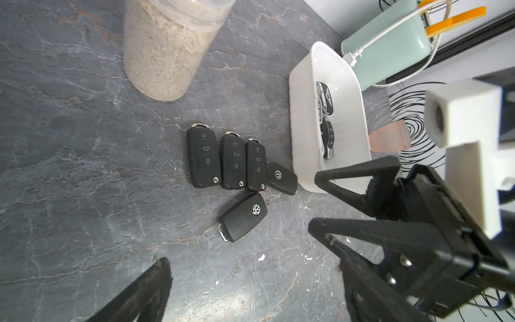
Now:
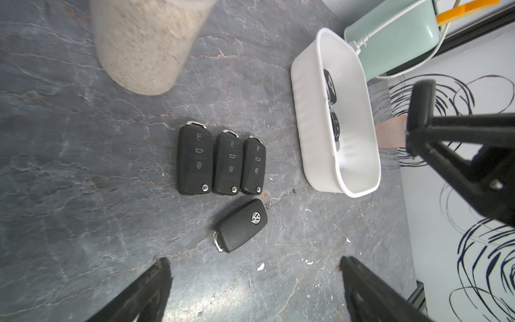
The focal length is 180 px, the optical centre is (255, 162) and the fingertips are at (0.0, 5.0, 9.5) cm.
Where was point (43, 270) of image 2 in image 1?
[77, 242]
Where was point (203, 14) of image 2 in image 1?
[212, 35]
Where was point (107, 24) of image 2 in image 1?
[137, 44]
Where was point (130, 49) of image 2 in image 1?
[153, 63]
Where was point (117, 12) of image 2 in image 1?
[147, 35]
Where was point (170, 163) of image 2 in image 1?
[182, 159]
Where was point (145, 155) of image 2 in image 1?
[161, 151]
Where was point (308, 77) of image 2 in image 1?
[302, 87]
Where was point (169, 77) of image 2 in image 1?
[183, 85]
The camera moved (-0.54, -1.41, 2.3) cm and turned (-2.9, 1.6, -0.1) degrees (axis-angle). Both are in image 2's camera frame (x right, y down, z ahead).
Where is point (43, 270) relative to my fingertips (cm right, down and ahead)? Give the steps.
Same point in image 1: (77, 242)
Lens distortion: small
With the camera's turn undone = (77, 242) rotated by (2.9, -1.6, 0.1) degrees = (71, 233)
Shift in y = 233 - 270 = -37 px
Pixels from centre = 233 - 162 = 71 px
Depth = (focal length * move down - pixels from centre * move ahead) / shift = (180 * (-1.41) - 71 * 2.3) / (-37) = (-253.8 - 163.3) / (-37) = -417.1 / (-37) = 11.3 cm
Right of the camera ~ -13.4 cm
Down from the camera ~ 6.3 cm
Offset = (right, down, depth) - fingertips = (-13.4, 6.3, 11.3) - (0.0, 5.0, 9.5) = (-13.4, 1.3, 1.8) cm
Between the fingers? no
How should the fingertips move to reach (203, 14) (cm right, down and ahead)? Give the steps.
Same point in image 1: (212, 35)
Lens distortion: small
With the camera's turn undone = (212, 35) rotated by (2.9, -1.6, 0.1) degrees = (205, 20)
Shift in y = 20 - 14 = 6 px, too small to triangulate
Estimated depth ~ 10.6 cm
Right of the camera ~ -3.1 cm
Down from the camera ~ -8.2 cm
Offset = (right, down, depth) - fingertips = (-3.1, -8.2, 10.6) - (0.0, 5.0, 9.5) = (-3.1, -13.2, 1.1) cm
Between the fingers? no
